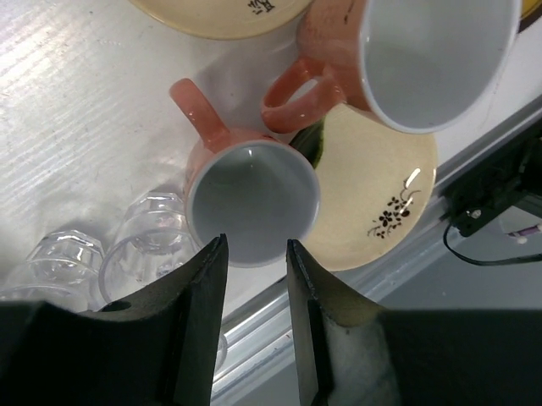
Would a coin placed midway between the larger pink mug at (415, 63) and the small pink mug at (252, 189) be on the right of the small pink mug at (252, 189) in the photo? -> yes
When the larger pink mug at (415, 63) and the small pink mug at (252, 189) are slid together sideways, which edge of the small pink mug at (252, 189) makes contact, left or right? -> right
Picture a shutter sliding up over the image from the bottom. Which gets covered first: the small pink mug at (252, 189) or the larger pink mug at (415, 63)? -> the small pink mug
